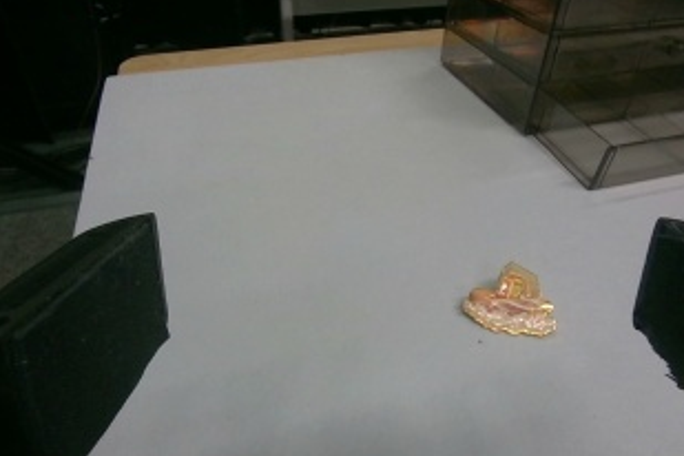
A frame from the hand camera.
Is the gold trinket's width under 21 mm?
nope
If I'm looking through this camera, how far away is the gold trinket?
209 mm
